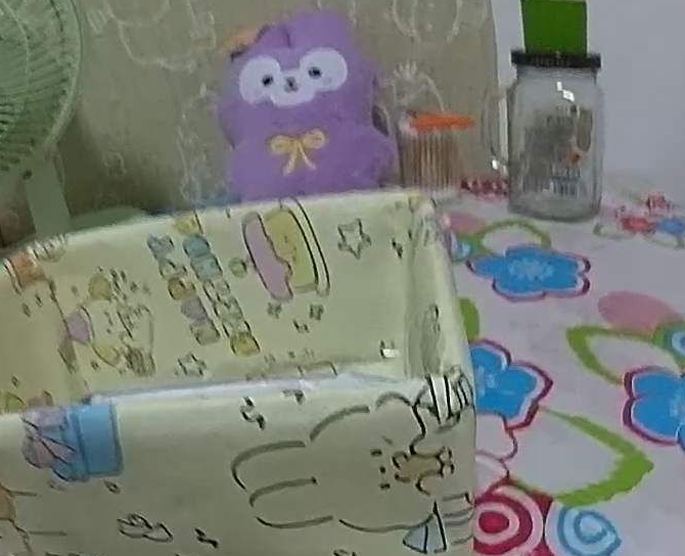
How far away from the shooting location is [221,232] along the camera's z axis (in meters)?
0.275

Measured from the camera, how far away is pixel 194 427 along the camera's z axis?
135mm

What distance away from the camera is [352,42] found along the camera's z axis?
21.50 inches

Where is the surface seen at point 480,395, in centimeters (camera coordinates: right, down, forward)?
(6.5, 5.4, 29.1)

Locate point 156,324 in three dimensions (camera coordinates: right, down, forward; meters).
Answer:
(-0.087, 0.019, 0.289)

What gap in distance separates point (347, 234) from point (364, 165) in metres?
0.250

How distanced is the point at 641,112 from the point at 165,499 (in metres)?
0.614

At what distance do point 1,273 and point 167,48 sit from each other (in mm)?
407

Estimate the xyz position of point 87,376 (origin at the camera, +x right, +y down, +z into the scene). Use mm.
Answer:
(-131, 45, 302)

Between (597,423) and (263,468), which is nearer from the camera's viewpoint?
(263,468)

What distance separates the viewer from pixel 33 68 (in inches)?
15.94

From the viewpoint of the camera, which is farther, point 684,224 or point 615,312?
point 684,224

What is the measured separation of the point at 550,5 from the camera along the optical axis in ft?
1.444

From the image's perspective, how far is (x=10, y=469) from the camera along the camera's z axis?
0.143 m

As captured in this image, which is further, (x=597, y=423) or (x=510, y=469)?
(x=597, y=423)

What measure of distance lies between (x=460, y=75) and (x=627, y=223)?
21.9 cm

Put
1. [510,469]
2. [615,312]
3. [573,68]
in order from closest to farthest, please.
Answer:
[510,469] < [615,312] < [573,68]

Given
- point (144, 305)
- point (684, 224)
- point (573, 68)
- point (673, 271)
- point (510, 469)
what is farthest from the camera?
point (684, 224)

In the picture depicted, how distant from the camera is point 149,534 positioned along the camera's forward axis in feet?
0.495

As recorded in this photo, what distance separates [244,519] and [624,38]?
602 millimetres

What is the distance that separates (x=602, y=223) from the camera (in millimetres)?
491

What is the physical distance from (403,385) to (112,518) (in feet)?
0.278

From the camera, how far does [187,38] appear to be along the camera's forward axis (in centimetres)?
59.1
